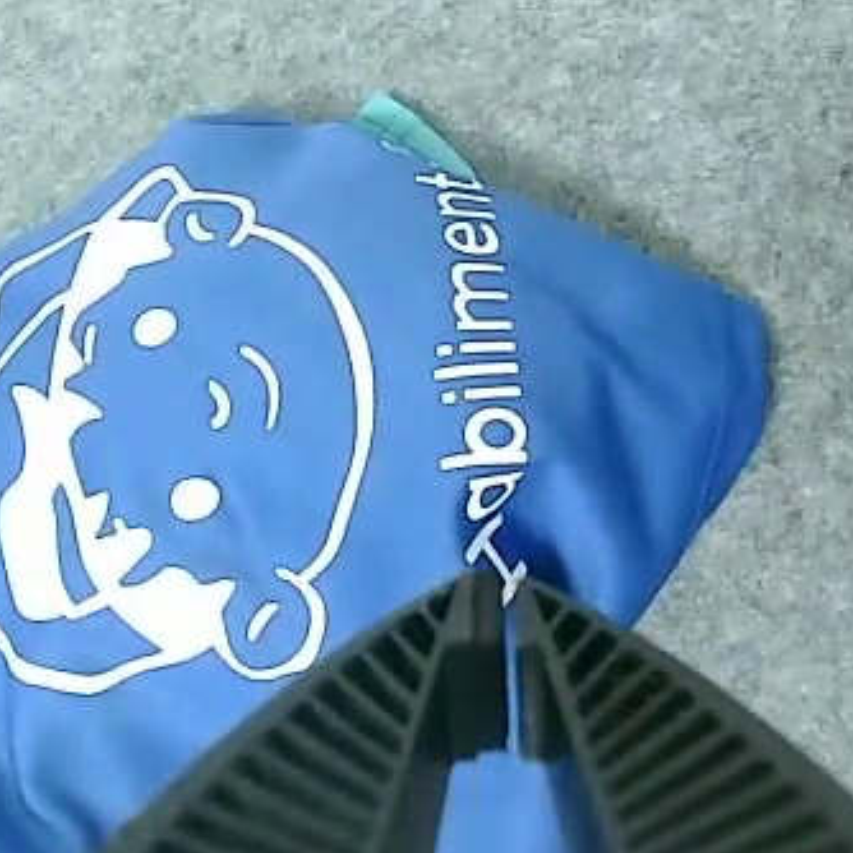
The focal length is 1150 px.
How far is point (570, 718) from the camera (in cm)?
10.6
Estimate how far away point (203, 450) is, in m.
0.27
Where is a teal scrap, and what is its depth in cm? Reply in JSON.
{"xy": [399, 118], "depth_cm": 33.8}
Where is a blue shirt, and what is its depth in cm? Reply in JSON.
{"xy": [146, 481], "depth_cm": 27.7}
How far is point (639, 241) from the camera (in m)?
0.33
